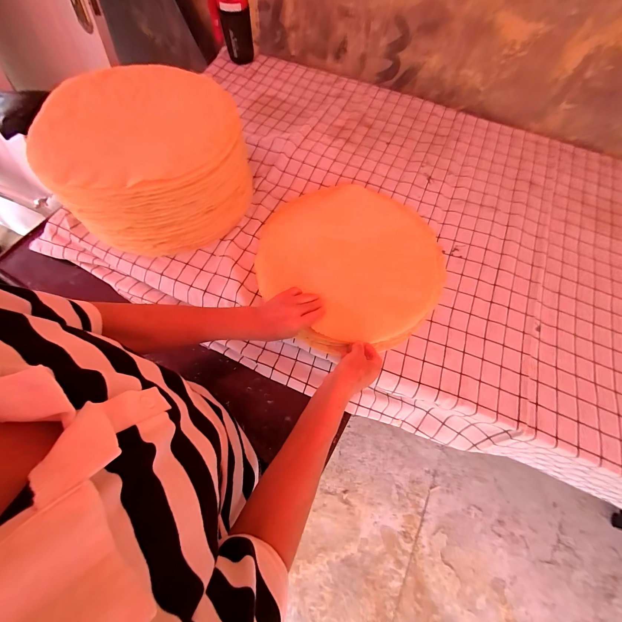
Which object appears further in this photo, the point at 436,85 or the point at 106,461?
the point at 436,85

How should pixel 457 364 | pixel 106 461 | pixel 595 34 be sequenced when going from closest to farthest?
pixel 106 461
pixel 457 364
pixel 595 34

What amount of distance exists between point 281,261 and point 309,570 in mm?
1155

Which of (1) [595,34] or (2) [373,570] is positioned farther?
(2) [373,570]

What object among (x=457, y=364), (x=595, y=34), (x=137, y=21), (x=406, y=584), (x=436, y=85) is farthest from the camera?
(x=137, y=21)

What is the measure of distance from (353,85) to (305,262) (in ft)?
2.102

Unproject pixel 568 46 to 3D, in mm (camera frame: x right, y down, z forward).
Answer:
(616, -631, 641)

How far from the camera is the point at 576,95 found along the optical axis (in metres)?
0.701

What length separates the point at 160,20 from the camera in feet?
3.424

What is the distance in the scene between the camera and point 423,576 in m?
0.983

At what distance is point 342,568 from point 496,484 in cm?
68.9

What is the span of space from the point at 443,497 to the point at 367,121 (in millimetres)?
1361

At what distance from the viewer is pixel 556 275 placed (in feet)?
1.860

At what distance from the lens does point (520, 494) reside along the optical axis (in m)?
1.075

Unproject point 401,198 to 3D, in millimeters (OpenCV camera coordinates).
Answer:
(216, -268, 637)

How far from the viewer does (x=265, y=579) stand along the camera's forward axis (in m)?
0.233

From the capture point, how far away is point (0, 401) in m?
0.139

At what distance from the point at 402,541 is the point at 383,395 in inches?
35.48

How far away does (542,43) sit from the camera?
658 mm

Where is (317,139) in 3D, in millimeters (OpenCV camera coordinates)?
(18, -451, 705)

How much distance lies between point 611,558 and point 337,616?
1027 millimetres

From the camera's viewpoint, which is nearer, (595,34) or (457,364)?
(457,364)

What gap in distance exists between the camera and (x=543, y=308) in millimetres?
535
